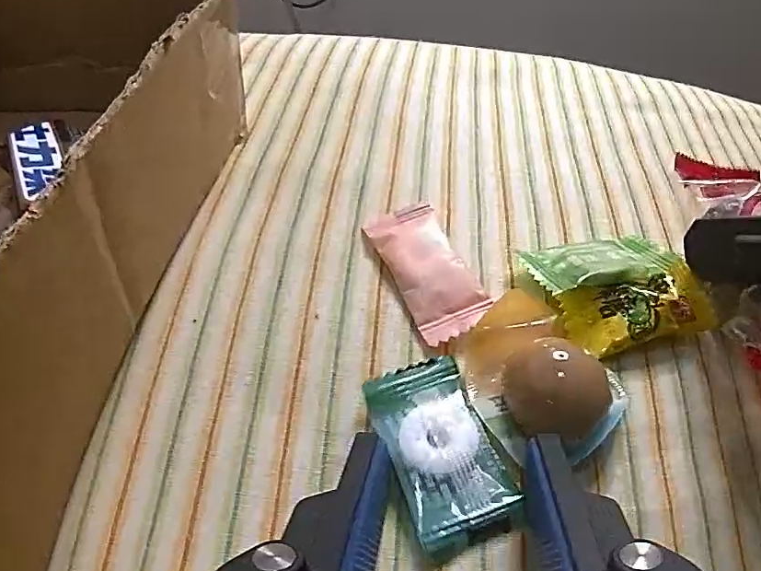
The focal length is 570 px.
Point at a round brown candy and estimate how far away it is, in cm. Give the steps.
Location: (558, 389)
Edges: (516, 352), (591, 427)
Span in the image = √((591 − 516)² + (427 − 352)²) = 106 px
Physical span ≈ 2.6 cm
Distance from the camera = focal length × physical span ÷ span in the image = 570 × 2.6 ÷ 106 = 14.0 cm
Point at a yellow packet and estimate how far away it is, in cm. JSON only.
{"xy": [614, 318], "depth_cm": 15.4}
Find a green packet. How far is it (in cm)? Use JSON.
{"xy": [460, 492], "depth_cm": 11.8}
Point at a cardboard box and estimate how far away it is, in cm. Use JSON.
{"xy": [82, 238], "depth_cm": 9.8}
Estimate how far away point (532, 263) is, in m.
0.168
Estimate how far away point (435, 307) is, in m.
0.154
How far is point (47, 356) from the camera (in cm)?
9.0
